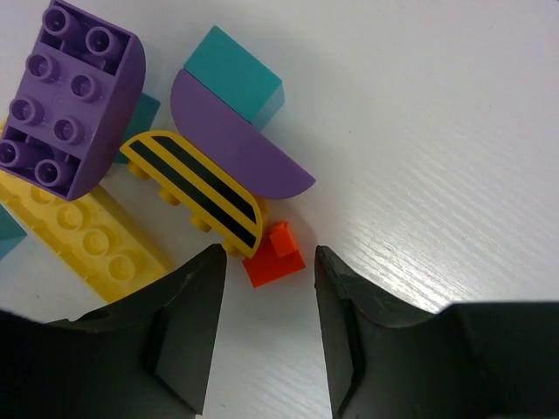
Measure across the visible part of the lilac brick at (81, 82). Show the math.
Physical size ≈ 6.1 cm
Edge pixels: (41, 187), (105, 21)
Size in pixels = √((105 − 41)² + (187 − 21)²) = 178 px
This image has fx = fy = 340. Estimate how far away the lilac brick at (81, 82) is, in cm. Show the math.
Distance from the camera = focal length × physical size ÷ size in pixels = 340 × 6.1 ÷ 178 = 11.7 cm
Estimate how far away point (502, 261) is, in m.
0.151
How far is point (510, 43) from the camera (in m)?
0.143
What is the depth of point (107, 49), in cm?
11.1
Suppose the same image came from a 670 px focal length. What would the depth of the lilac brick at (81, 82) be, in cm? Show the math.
Distance from the camera = focal length × physical size ÷ size in pixels = 670 × 6.1 ÷ 178 = 23.0 cm
